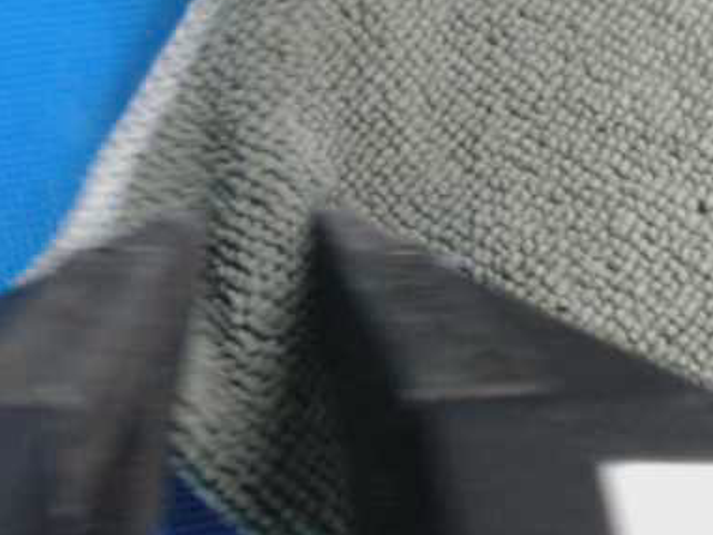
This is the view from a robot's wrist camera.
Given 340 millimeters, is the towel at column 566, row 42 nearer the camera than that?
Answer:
Yep
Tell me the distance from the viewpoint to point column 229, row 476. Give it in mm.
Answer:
159 millimeters
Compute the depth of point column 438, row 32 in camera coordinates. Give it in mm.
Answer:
172 millimeters
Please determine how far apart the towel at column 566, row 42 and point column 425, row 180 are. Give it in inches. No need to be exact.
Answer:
1 inch
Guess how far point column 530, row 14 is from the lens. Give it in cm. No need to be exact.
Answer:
17 centimeters
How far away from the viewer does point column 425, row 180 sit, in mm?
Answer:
168 millimeters
